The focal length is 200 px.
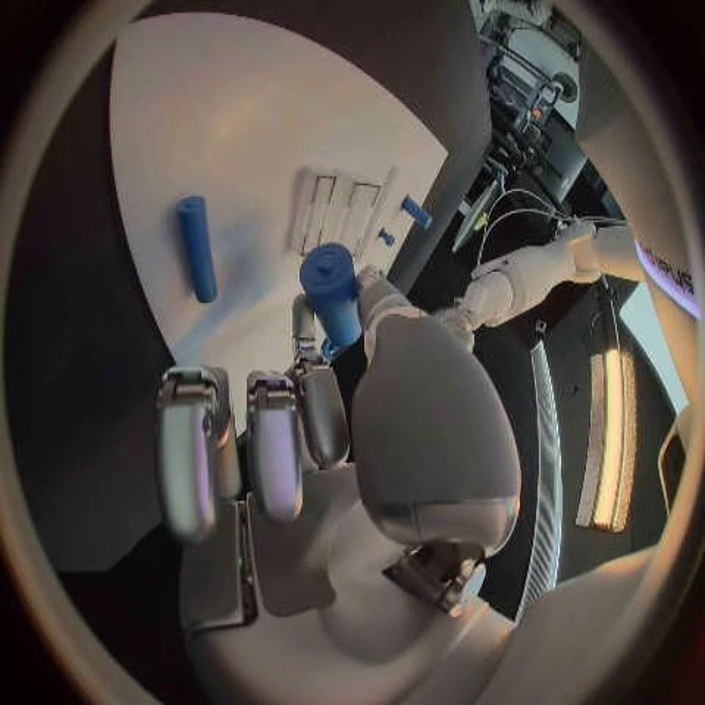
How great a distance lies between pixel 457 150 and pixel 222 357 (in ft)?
1.469

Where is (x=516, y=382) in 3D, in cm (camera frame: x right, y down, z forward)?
(172.9, 25.1, 156.9)

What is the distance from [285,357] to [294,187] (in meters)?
0.192

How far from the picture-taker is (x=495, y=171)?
34.77 inches

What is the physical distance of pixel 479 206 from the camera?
1137mm

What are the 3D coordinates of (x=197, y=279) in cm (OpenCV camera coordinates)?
(-8.2, -3.2, 8.6)

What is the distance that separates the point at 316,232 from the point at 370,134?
0.275 ft

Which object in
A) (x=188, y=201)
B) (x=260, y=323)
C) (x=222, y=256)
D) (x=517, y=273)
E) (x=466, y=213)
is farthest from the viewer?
(x=466, y=213)

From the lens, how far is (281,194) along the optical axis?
0.111 meters

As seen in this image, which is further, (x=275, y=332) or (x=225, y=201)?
(x=275, y=332)

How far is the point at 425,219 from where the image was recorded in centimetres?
21.9

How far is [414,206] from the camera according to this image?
22.2 centimetres

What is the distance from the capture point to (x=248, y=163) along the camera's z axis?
81mm

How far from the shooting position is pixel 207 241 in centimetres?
7.9

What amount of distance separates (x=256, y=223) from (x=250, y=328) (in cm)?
8.5

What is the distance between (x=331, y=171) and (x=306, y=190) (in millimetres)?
28

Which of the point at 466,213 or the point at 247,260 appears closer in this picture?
the point at 247,260

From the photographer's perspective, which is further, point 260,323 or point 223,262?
point 260,323

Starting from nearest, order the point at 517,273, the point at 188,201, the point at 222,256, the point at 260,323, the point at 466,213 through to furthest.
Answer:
the point at 188,201, the point at 222,256, the point at 260,323, the point at 517,273, the point at 466,213

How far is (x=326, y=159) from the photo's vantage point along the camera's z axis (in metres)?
0.116

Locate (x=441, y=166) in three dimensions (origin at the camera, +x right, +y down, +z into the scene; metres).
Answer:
(0.157, -0.248, 0.251)

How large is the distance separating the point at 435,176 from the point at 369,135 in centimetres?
20.8

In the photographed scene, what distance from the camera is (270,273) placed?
15.3 cm
